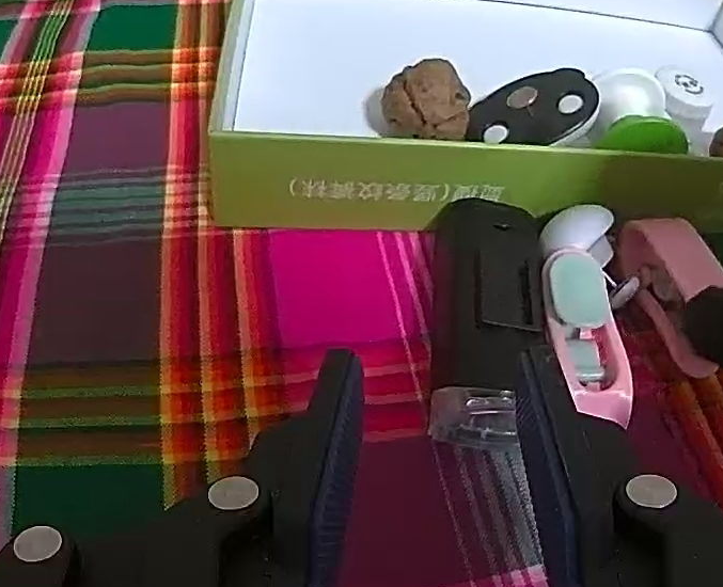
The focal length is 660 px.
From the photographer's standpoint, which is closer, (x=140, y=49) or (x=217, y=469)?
(x=217, y=469)

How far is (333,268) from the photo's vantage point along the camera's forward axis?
18.2 centimetres

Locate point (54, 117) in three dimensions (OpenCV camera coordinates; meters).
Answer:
(-0.110, -0.058, 0.209)

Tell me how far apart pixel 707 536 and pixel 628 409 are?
0.252 feet

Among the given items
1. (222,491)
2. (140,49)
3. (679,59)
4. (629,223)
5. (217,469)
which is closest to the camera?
(222,491)

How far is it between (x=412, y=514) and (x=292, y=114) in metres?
0.138

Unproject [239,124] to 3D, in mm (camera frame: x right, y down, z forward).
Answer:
(-41, -55, 211)

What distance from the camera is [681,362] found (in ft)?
0.518

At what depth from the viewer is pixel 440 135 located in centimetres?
20.0

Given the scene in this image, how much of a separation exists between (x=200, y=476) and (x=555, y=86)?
0.532ft

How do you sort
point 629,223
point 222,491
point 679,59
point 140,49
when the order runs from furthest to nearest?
point 679,59 > point 140,49 > point 629,223 > point 222,491

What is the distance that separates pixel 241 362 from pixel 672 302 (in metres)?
0.112

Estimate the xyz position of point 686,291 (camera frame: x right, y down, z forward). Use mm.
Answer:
(84, 1, 156)

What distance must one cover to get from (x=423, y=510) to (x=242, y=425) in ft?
0.150

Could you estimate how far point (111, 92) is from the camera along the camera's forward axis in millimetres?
218

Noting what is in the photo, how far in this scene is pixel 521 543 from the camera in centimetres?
14.0

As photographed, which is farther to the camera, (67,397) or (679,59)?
(679,59)

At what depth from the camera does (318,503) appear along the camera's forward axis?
0.084 metres

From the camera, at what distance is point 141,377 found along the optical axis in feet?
0.515

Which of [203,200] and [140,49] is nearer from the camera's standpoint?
[203,200]

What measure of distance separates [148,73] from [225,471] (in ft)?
0.505

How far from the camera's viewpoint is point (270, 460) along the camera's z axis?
0.311 ft

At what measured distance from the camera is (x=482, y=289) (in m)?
0.157
